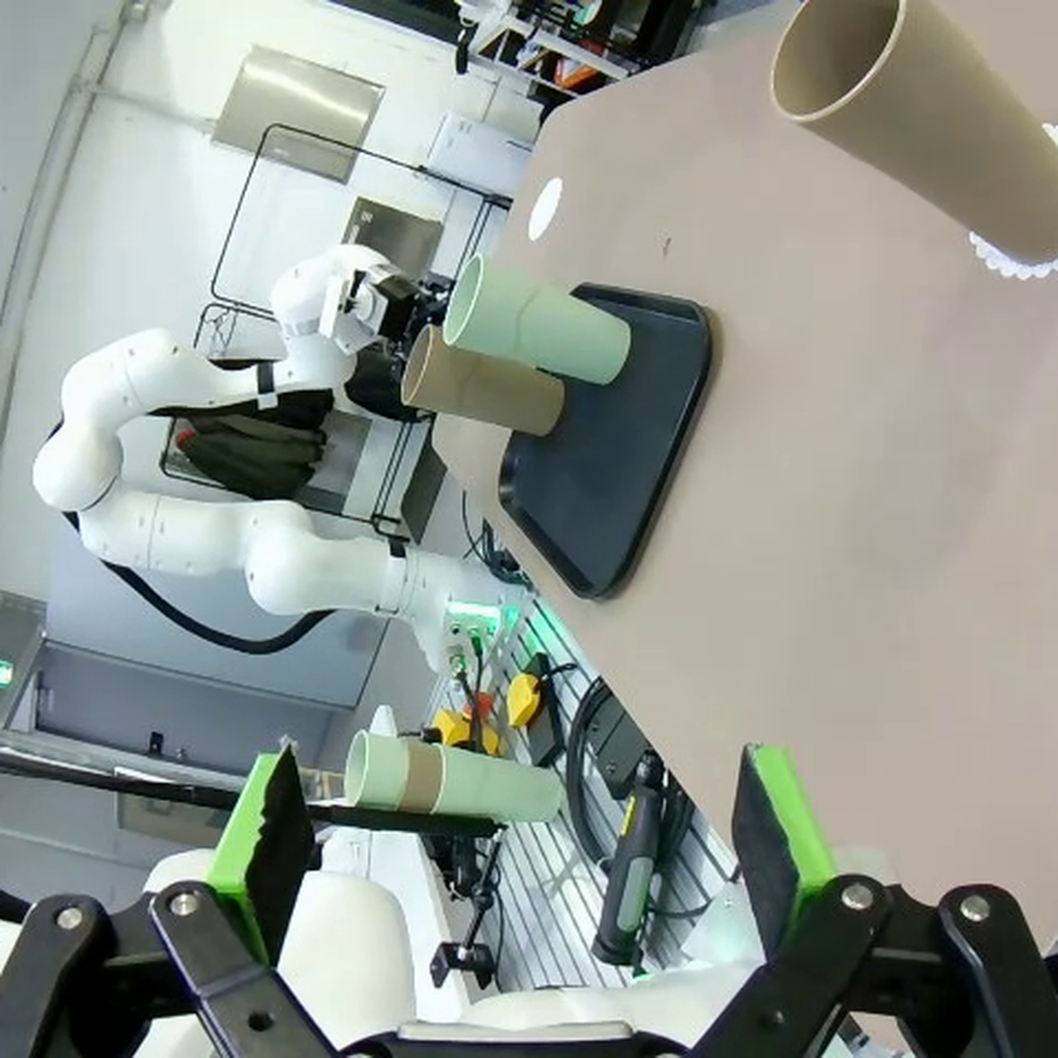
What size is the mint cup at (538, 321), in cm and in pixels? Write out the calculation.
Actual span ≈ 17.0 cm
Endpoints: (453, 296), (626, 348)
Span in the image = √((626 − 453)² + (348 − 296)²) = 181 px
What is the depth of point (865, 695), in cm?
38.6
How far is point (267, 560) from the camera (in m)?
1.048
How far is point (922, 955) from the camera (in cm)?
8.5
